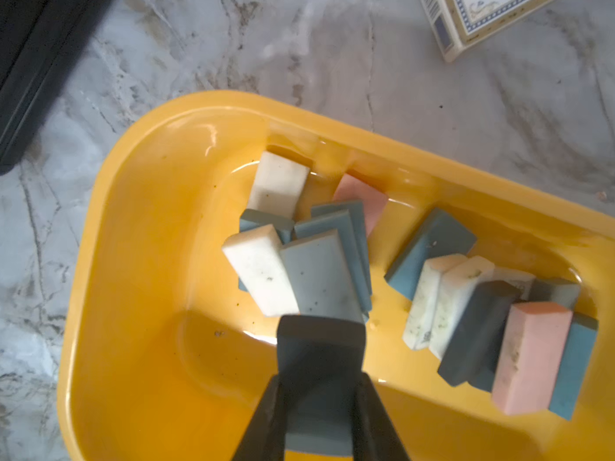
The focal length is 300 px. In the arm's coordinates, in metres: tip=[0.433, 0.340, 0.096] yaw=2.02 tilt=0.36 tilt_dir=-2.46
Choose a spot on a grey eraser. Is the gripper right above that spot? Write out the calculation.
Grey eraser: pixel (321, 342)
Spot straight below the gripper: (322, 390)
Gap right in the image ≈ 0.001 m
Gap up in the image ≈ 0.022 m
Image right, in the arm's axes = (cos(yaw), sin(yaw)) = (cos(2.02), sin(2.02)) = (-0.434, 0.901)
Image up, in the arm's axes = (-sin(yaw), cos(yaw)) = (-0.901, -0.434)
Move = gap right * image right + gap up * image up = 0.001 * (-0.434, 0.901) + 0.022 * (-0.901, -0.434) = (-0.020, -0.009) m
Target = tip + move = (0.433, 0.340) + (-0.020, -0.009) = (0.413, 0.331) m
Distance to move = sqrt((-0.020)^2 + (-0.009)^2) = 0.022 m
Lined up (within 0.02 m)? 0.022 >= 0.02, so no
